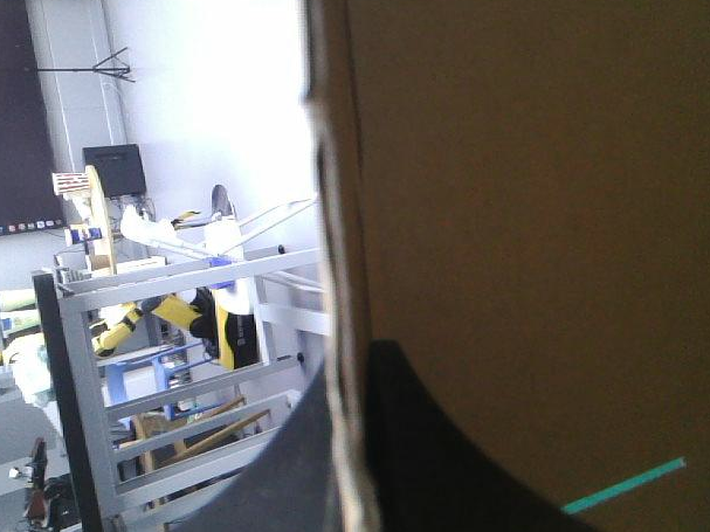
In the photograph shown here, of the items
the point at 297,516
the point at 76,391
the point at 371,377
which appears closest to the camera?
the point at 297,516

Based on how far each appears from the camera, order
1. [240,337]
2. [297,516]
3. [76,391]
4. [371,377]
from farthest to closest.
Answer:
1. [240,337]
2. [76,391]
3. [371,377]
4. [297,516]

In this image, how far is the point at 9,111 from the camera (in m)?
5.633

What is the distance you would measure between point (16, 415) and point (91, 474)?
3533mm

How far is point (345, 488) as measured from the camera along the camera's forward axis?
72mm

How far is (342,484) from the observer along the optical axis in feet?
0.235

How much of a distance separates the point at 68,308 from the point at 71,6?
510.6 cm

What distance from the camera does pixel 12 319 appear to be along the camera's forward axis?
297.2cm

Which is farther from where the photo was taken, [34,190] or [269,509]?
[34,190]

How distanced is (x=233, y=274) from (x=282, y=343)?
0.720 m

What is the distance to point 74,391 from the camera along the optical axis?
191.7cm

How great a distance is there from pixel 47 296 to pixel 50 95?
4.773 metres

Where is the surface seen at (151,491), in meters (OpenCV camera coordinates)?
(-0.675, 0.748, 1.985)

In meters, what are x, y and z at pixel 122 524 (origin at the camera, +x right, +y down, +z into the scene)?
(-0.806, 0.894, 2.082)

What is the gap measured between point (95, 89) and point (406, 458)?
670.3 cm

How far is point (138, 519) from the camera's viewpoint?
2093 mm

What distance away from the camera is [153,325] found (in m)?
6.065

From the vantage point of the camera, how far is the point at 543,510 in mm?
65

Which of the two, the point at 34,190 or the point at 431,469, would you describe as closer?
the point at 431,469

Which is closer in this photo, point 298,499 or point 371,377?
point 298,499

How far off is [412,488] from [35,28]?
6871 millimetres

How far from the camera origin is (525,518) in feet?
0.205

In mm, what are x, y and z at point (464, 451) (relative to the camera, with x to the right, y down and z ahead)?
(14, 24, 78)
